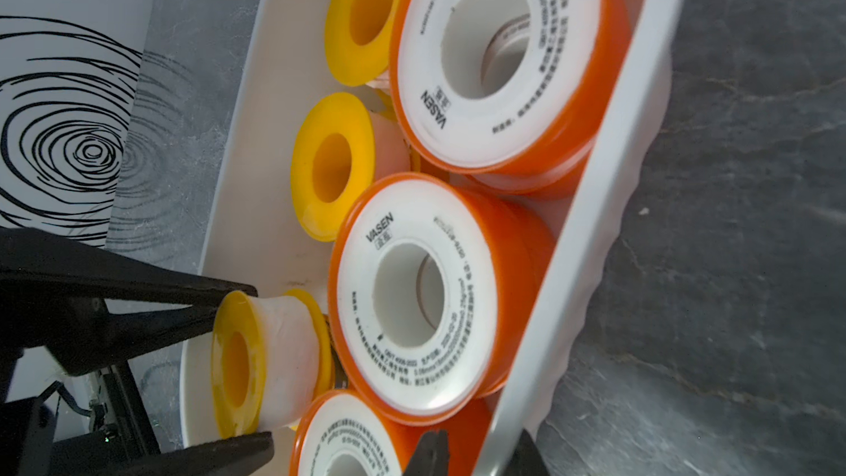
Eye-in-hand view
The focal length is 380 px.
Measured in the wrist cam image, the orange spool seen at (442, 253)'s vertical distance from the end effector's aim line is 1.3 inches up.
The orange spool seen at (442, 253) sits 4.4 inches from the camera.
